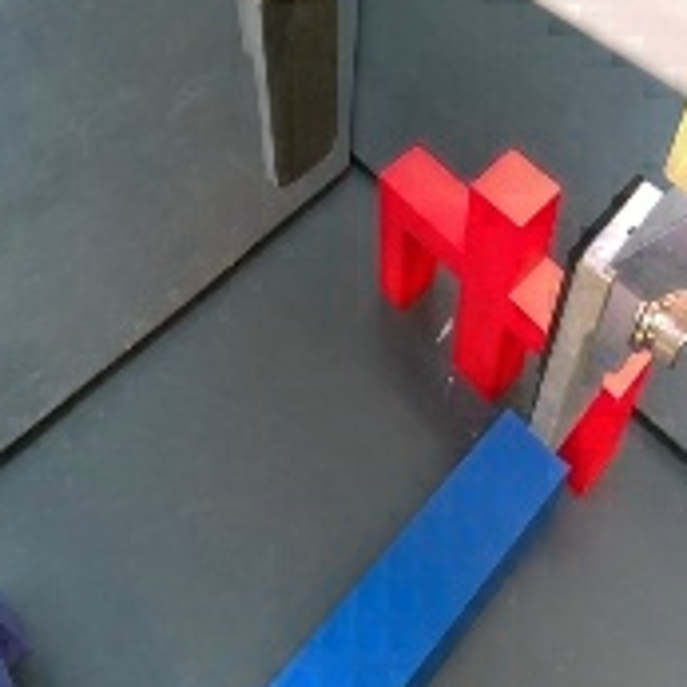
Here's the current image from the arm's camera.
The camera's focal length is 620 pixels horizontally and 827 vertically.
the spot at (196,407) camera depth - 357 millimetres
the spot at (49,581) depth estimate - 309 millimetres
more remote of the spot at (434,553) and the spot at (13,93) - the spot at (13,93)
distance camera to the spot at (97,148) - 360 millimetres
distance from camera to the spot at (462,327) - 339 millimetres
